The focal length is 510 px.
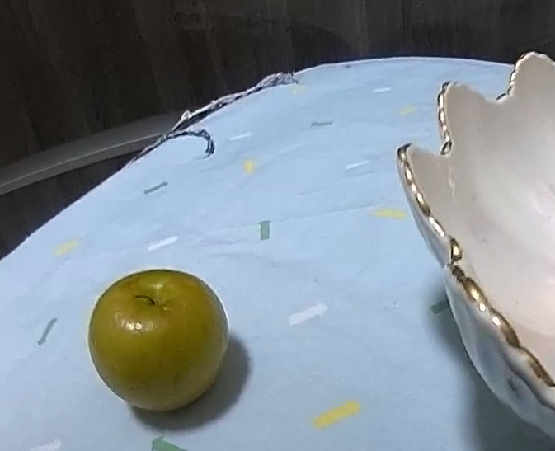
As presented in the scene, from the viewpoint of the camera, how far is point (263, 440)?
149 millimetres

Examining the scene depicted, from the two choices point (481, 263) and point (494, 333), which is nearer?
point (494, 333)

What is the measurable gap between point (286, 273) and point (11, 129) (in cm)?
53.6

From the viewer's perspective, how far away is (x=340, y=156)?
0.292 meters

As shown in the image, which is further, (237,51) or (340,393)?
(237,51)

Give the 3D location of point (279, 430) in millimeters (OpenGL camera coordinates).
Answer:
(0, -64, -150)

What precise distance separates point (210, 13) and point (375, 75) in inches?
8.42

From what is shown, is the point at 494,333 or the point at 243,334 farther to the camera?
the point at 243,334

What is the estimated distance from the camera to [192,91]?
0.565m

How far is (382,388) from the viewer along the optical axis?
0.508 feet

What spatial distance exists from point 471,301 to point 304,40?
1.596ft

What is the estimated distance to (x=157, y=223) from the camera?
0.272 m

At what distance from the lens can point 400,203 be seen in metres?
0.241

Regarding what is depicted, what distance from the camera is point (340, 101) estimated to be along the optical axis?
363 millimetres

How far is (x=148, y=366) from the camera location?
14.6 centimetres

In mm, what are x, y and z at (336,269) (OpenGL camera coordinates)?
(24, -18, -209)

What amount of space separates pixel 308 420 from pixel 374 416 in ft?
0.069

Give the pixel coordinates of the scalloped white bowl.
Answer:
[537, 377]
